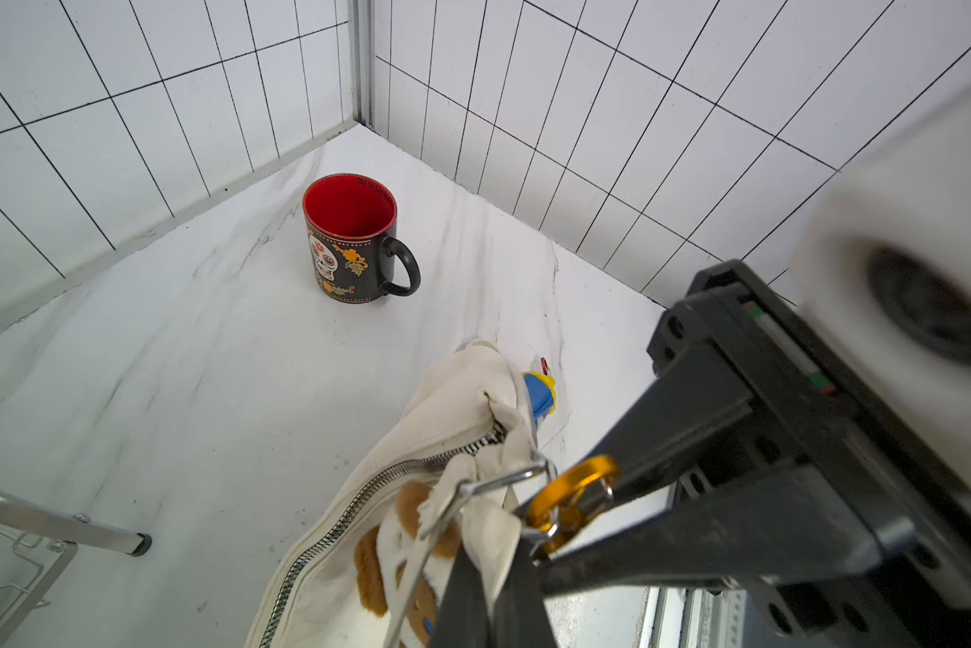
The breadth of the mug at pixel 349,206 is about 9.5 centimeters.
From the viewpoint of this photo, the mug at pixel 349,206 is 45.8 centimeters away.
